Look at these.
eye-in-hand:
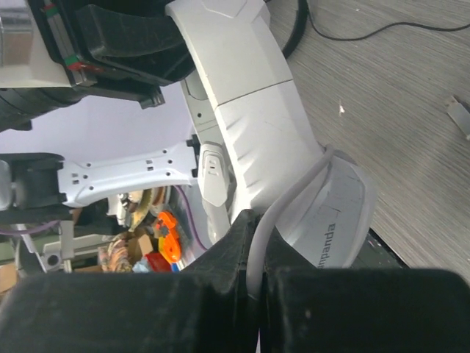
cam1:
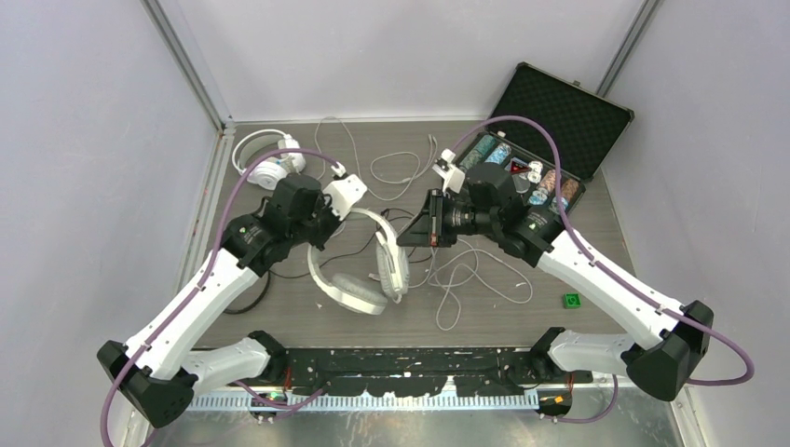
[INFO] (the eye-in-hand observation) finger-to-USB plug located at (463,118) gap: 27.5 cm.
